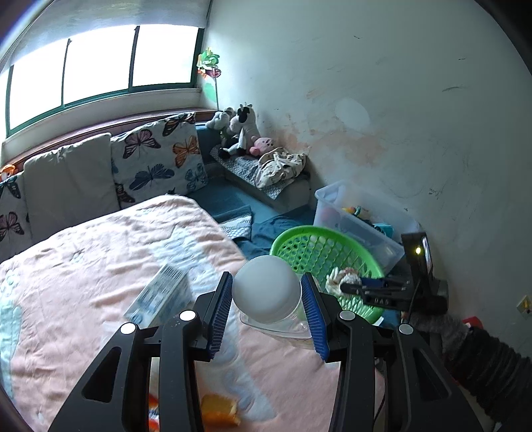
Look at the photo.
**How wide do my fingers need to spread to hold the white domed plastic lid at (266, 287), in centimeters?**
3.8 centimeters

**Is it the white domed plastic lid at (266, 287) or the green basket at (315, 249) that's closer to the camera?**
the white domed plastic lid

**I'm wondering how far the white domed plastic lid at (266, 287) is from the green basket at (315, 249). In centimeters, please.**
42.8 centimeters

